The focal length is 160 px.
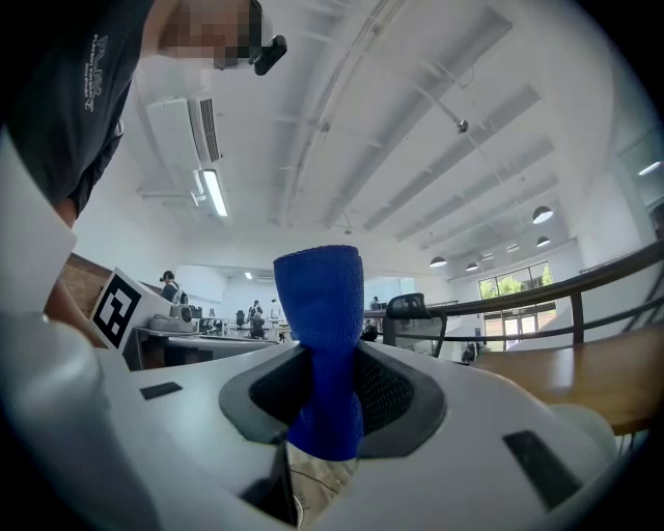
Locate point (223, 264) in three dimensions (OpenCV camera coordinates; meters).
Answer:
(-2.691, 0.024, 3.407)

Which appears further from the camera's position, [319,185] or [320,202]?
[320,202]

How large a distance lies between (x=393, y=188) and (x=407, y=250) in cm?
288.1

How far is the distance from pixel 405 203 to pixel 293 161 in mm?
2838

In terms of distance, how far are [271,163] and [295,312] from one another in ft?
9.889

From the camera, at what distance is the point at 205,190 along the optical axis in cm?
200.4

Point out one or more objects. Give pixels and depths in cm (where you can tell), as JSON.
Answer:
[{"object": "ceiling", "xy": [415, 126]}, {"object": "blue cloth", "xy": [320, 302], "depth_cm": 9.0}]

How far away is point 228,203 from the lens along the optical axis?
3.006 metres

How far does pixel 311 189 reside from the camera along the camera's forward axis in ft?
10.407

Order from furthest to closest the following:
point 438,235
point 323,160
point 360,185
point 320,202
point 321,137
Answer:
point 438,235, point 320,202, point 360,185, point 323,160, point 321,137

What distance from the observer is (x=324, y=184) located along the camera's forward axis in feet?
10.171

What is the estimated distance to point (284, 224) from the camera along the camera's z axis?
398.6 centimetres

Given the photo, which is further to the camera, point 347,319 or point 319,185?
point 319,185

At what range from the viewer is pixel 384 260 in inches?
206.51

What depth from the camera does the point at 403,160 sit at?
2642 millimetres

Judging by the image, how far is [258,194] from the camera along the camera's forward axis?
2952mm

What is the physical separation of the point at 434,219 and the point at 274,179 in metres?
4.428

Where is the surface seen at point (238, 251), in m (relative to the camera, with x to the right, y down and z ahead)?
(-2.386, -0.314, 3.591)
